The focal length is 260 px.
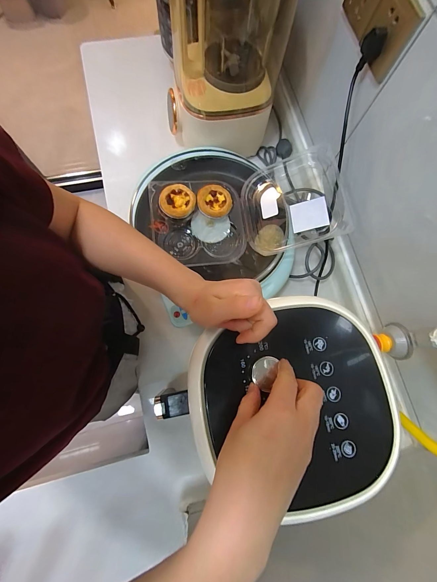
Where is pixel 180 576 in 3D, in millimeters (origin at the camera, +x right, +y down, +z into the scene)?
(-26, 196, 181)

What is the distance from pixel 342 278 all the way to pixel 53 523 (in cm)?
76.2

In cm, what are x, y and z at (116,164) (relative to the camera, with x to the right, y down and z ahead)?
(-49.1, -61.1, 127.4)

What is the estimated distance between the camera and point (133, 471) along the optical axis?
1.746ft

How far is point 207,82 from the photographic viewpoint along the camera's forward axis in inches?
21.43

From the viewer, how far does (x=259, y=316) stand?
240 millimetres

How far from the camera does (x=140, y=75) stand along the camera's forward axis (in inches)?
35.67

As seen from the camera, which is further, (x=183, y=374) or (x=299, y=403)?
(x=183, y=374)

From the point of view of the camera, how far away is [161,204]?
53.0 cm

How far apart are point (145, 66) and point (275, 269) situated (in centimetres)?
84.5

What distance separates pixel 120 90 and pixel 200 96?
25.03 inches

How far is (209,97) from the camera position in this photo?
55.2 cm

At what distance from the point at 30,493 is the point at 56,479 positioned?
44mm

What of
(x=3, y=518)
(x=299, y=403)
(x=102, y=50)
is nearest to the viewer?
(x=299, y=403)

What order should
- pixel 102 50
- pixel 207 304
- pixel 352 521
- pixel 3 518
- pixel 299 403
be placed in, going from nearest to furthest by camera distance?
1. pixel 299 403
2. pixel 207 304
3. pixel 352 521
4. pixel 3 518
5. pixel 102 50

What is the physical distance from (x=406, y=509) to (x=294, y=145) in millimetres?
767

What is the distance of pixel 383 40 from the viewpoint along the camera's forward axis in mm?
396

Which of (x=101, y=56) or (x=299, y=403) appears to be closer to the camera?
(x=299, y=403)

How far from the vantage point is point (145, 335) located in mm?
597

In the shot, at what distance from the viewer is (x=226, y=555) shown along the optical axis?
17.0cm

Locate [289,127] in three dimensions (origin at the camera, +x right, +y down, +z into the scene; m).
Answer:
(0.187, -0.432, 0.697)

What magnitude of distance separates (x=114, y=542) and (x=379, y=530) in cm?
44.7

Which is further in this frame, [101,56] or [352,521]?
[101,56]
